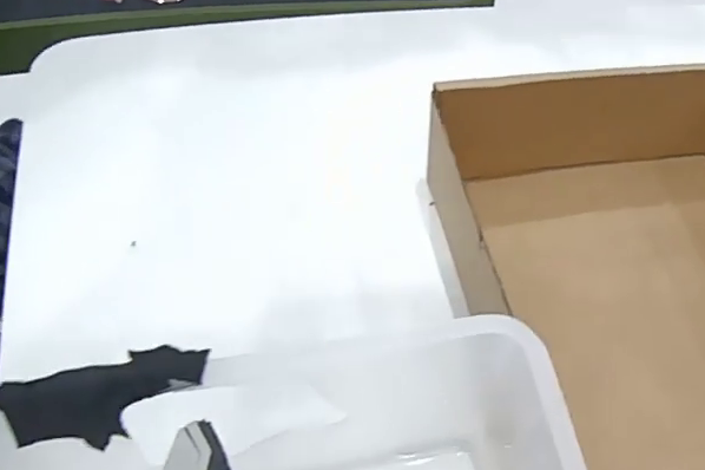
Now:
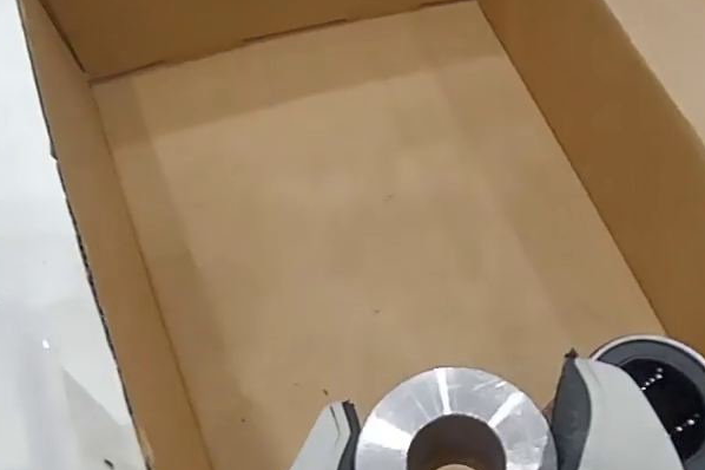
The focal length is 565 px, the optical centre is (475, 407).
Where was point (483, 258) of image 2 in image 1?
out of view
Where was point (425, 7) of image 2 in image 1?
[667, 157]
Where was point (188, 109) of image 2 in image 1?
[502, 211]
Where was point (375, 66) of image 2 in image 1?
[633, 196]
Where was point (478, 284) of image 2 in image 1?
out of view
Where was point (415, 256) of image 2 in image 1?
[667, 337]
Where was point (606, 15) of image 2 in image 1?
out of view
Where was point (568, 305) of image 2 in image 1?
out of view
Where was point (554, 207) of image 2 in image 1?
out of view
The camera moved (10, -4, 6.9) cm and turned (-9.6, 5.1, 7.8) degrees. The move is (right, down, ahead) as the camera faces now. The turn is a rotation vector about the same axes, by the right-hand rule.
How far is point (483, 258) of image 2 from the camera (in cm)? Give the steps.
Same point in image 1: out of view, so can't triangulate
Depth: about 25.6 cm
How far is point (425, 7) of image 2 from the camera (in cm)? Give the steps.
Same point in image 1: (667, 157)
Lens distortion: too large to triangulate
Depth: about 29.4 cm
